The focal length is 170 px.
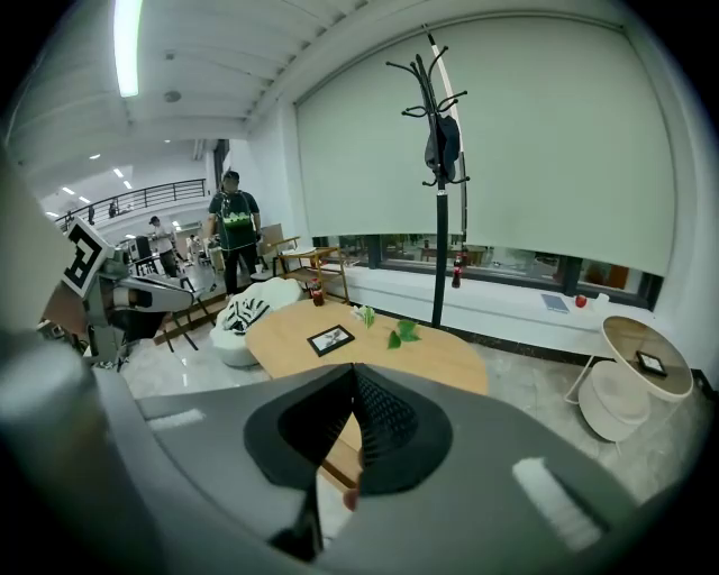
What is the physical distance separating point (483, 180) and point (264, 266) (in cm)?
224.0

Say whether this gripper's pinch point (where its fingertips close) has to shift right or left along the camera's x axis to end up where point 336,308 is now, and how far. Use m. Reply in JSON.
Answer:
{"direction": "left", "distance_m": 0.097}

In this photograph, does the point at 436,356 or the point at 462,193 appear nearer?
the point at 436,356

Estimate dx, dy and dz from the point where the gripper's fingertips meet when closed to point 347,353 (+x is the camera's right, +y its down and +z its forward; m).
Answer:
(-0.024, 0.189, 0.430)

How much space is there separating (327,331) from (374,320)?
0.666 ft

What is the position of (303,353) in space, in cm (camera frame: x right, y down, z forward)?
(-18.5, 25.4, 54.9)

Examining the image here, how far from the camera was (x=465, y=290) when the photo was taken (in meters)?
1.00

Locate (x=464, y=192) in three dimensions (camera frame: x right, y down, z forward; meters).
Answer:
(0.692, -0.565, 0.913)

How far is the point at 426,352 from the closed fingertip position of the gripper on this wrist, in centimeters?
48.7

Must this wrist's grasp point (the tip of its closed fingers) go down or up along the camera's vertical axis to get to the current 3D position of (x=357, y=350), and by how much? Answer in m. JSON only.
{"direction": "down", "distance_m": 0.184}

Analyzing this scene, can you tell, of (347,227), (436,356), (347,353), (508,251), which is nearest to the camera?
(436,356)

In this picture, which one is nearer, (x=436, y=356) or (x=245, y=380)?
(x=436, y=356)

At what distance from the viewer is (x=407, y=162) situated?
1.05 m

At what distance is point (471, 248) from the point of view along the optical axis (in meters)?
1.09

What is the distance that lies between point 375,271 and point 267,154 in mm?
1979

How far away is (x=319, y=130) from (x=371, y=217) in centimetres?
109.6

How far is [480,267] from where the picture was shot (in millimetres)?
1124

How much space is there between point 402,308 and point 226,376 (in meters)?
1.39

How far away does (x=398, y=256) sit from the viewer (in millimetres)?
1551

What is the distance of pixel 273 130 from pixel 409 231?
1.99 meters

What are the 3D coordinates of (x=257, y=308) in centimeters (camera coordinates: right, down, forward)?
(-72.5, 20.5, 113.1)

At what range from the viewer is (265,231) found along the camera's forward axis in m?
2.27

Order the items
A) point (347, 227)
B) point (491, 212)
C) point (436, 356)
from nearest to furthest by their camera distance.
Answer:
point (436, 356) < point (491, 212) < point (347, 227)

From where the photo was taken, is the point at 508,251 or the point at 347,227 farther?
the point at 347,227

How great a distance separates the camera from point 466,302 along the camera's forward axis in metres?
0.97

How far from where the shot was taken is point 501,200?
2.583ft

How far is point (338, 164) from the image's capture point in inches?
55.16
